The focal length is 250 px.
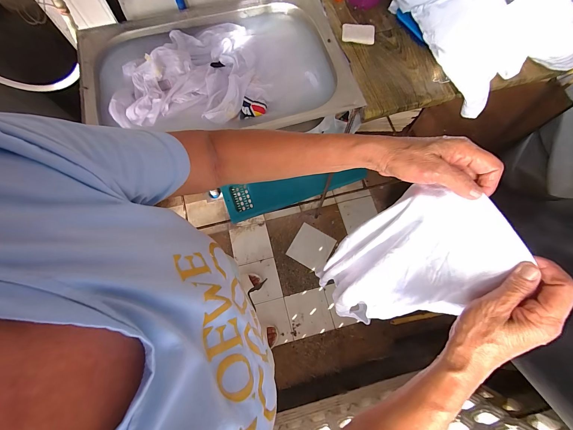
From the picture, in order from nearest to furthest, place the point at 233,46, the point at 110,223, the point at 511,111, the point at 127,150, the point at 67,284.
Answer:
1. the point at 67,284
2. the point at 110,223
3. the point at 127,150
4. the point at 233,46
5. the point at 511,111

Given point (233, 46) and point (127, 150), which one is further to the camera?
point (233, 46)

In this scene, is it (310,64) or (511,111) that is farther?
(511,111)

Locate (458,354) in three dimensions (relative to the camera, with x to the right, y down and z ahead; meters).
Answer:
(0.171, 0.138, 0.251)

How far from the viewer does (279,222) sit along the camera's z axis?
1.344m

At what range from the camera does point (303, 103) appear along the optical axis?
58.1 centimetres

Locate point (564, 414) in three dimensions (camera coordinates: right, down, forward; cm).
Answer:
(38.6, 27.6, 35.1)

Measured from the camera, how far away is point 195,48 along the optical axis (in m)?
0.640

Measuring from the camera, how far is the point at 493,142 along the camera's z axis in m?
0.980

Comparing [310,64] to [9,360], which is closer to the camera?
[9,360]

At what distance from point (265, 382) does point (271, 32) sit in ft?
2.542

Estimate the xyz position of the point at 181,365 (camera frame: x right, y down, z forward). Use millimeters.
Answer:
(-67, 95, 161)

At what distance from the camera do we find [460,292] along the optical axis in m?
0.286

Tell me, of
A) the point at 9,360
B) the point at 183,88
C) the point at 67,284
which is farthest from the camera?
the point at 183,88

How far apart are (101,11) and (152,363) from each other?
1064 millimetres

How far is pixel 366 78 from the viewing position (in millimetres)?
597

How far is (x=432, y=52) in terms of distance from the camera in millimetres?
591

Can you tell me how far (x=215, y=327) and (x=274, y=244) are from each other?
3.582 feet

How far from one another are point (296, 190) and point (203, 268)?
34.56 inches

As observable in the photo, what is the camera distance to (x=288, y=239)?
1.317 metres

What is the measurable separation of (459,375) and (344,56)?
654mm

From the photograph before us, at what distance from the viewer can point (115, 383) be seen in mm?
133

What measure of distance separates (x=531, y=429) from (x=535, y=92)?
3.090 feet
